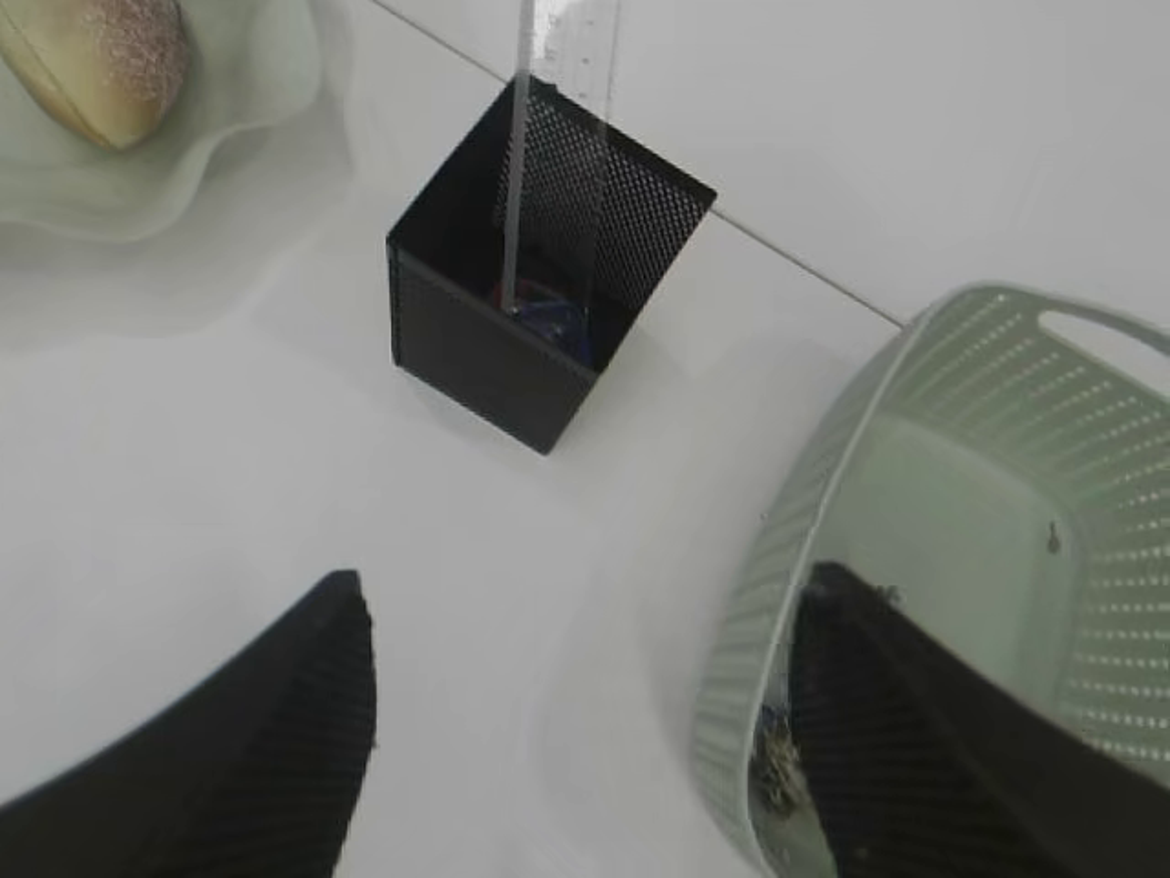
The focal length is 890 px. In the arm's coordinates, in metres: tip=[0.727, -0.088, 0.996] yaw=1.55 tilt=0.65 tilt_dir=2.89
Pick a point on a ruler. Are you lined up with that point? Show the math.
Ruler: pixel (567, 35)
Going straight down, the gripper lands at: (468, 588)
Offset right in the image: about 0.020 m
Offset up in the image: about 0.157 m
Image right, in the arm's axes = (cos(yaw), sin(yaw)) = (cos(1.55), sin(1.55)) = (0.021, 1.000)
Image up, in the arm's axes = (-sin(yaw), cos(yaw)) = (-1.000, 0.021)
Move = offset right * image right + offset up * image up = 0.020 * (0.021, 1.000) + 0.157 * (-1.000, 0.021) = (-0.157, 0.023) m
Target = tip + move = (0.727, -0.088) + (-0.157, 0.023) = (0.570, -0.065) m
Length of the move = sqrt((-0.157)^2 + 0.023^2) = 0.159 m
Lined up (within 0.02 m)? 0.159 >= 0.02, so no
